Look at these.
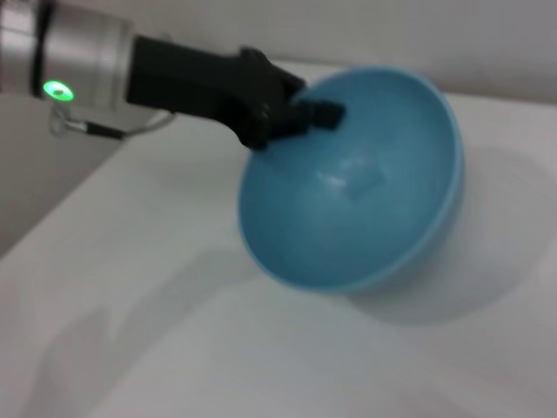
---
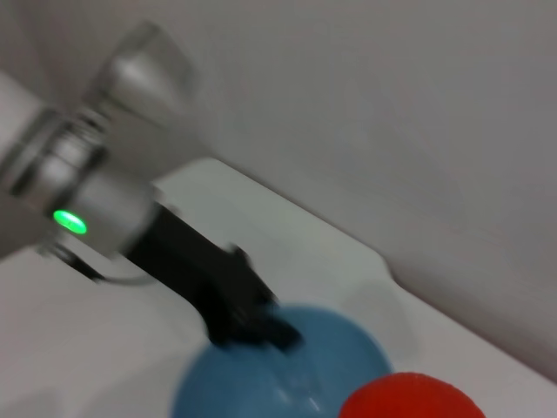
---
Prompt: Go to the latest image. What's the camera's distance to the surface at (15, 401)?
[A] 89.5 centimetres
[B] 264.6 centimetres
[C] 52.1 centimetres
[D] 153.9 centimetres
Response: [C]

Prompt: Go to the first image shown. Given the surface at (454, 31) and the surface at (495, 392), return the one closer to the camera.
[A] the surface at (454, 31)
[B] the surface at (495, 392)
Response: [B]

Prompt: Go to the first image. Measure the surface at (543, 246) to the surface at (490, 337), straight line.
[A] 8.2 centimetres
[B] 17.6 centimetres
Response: [A]

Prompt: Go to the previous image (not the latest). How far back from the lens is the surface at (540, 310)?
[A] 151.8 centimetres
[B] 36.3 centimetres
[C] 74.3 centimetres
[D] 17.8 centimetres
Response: [B]

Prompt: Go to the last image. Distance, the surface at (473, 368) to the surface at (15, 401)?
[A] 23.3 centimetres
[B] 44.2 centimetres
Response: [B]

